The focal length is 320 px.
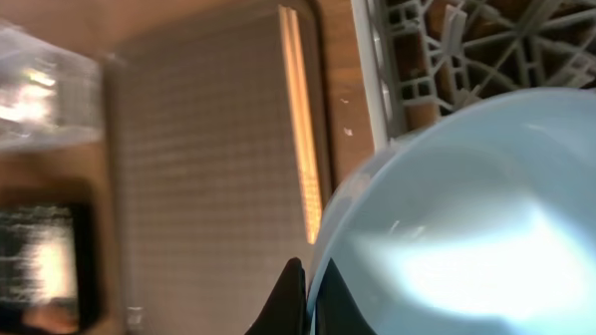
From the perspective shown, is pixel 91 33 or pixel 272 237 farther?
pixel 91 33

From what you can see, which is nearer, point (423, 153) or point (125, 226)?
point (423, 153)

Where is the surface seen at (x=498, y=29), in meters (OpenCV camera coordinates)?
(0.157, -0.107, 0.246)

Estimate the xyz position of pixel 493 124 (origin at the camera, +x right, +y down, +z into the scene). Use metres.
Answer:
(0.061, -0.013, 0.099)

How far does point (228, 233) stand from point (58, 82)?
0.277 meters

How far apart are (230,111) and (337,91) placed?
0.123 metres

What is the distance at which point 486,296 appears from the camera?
0.106 meters

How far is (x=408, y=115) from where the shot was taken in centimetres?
27.6

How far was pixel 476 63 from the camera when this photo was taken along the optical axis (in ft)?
0.826

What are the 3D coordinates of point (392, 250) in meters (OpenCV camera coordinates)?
(0.031, 0.028, 0.107)

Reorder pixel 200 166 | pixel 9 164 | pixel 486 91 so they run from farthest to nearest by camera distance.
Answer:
pixel 9 164 → pixel 200 166 → pixel 486 91

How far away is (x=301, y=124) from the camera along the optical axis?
323 millimetres

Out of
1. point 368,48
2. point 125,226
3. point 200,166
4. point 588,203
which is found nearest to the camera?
point 588,203

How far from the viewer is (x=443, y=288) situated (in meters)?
0.108

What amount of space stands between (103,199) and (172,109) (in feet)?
0.562

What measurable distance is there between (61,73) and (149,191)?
178mm

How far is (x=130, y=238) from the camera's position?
0.423 m

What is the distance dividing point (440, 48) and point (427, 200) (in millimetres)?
208

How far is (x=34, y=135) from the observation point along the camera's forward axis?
0.397 metres

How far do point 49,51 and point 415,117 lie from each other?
427 millimetres

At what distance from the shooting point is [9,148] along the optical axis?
508mm

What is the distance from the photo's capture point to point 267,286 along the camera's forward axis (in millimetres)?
345

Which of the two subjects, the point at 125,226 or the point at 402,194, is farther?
the point at 125,226
